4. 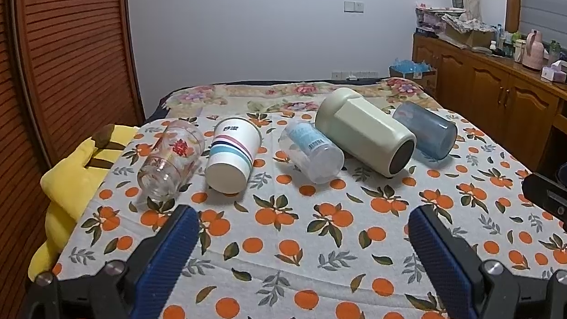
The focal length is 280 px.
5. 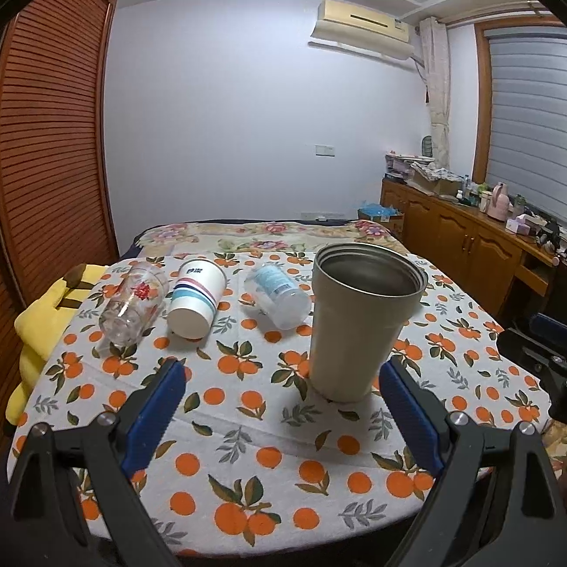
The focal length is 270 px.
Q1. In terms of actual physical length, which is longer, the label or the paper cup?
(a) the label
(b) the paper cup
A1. b

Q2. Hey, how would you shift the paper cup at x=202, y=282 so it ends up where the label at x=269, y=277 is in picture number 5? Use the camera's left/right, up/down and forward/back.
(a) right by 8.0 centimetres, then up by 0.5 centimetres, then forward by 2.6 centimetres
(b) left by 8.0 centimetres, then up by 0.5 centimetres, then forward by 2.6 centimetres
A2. a

